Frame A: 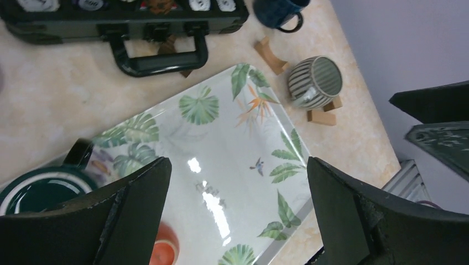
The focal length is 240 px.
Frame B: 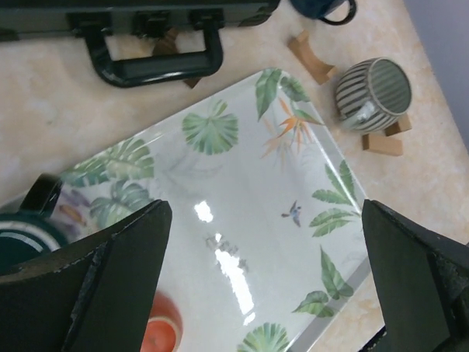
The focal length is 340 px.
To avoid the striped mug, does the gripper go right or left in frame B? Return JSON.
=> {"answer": "left"}
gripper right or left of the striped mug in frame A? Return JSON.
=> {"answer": "left"}
